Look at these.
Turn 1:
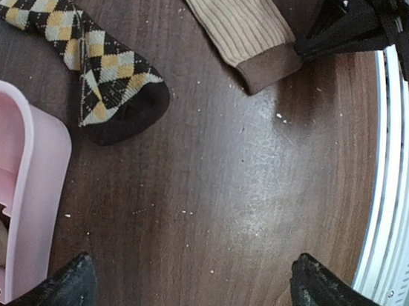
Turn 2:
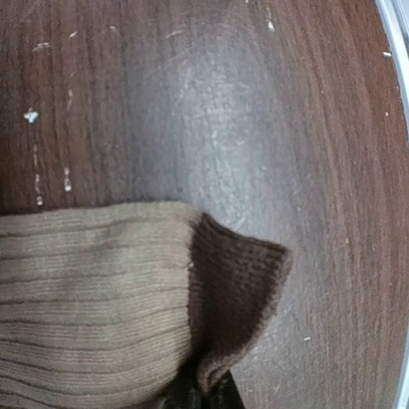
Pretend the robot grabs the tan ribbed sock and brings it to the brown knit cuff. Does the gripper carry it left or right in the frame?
right
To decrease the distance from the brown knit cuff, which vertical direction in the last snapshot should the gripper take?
up
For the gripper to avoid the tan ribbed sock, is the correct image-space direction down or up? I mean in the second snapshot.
down
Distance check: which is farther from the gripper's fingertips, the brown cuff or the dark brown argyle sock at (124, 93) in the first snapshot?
the brown cuff
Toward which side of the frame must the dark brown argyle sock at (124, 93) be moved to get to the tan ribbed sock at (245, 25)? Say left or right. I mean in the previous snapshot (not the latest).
right
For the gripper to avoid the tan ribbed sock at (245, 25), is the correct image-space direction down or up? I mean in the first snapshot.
down
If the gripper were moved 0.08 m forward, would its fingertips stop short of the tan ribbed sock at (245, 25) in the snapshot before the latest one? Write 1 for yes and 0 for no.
1
